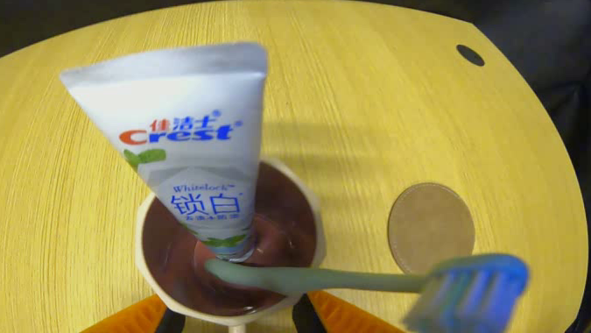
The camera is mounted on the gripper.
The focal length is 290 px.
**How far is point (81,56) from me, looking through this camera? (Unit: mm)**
255 mm

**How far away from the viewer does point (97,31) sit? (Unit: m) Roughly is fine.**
0.28 m

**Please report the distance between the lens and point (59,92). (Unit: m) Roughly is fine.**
0.23 m

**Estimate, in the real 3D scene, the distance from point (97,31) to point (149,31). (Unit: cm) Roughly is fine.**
9 cm

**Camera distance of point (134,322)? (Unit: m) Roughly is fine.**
0.09 m

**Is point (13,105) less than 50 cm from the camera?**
Yes

